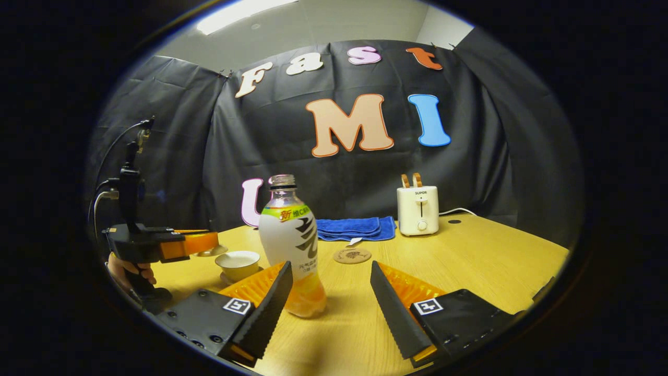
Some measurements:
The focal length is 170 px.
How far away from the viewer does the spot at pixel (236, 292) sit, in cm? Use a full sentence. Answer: From the lens, the spot at pixel (236, 292) is about 7.9 cm away.
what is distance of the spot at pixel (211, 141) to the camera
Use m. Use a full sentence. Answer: Along the camera's viewing axis, the spot at pixel (211, 141) is 0.731 m out.
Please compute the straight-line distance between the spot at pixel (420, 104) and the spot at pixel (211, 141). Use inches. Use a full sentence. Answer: The 3D distance between the spot at pixel (420, 104) and the spot at pixel (211, 141) comes to 42.7 in.
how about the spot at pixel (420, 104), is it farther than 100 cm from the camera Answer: nope
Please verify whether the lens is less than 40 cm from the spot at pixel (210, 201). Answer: nope
